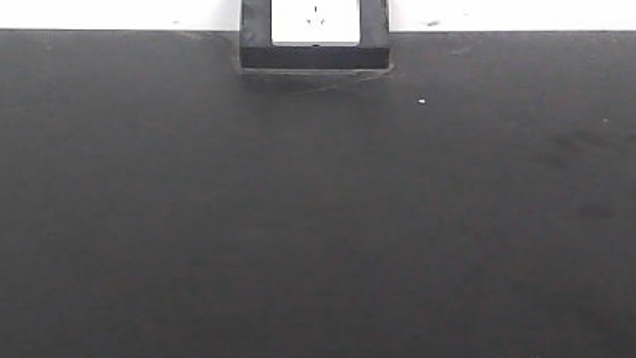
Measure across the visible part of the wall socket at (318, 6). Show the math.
Physical size ≈ 8.5 cm
Endpoints: (270, 6), (358, 6)
Apparent size = 358 - 270 = 88 px
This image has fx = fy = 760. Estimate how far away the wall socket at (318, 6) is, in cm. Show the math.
Depth = focal length * physical size / apparent size = 760 * 8.5 / 88 = 73.4 cm
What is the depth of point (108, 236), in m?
0.534
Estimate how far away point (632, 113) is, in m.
0.682
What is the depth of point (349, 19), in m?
0.734
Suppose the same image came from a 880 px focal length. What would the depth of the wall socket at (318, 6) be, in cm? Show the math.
Depth = focal length * physical size / apparent size = 880 * 8.5 / 88 = 85.0 cm
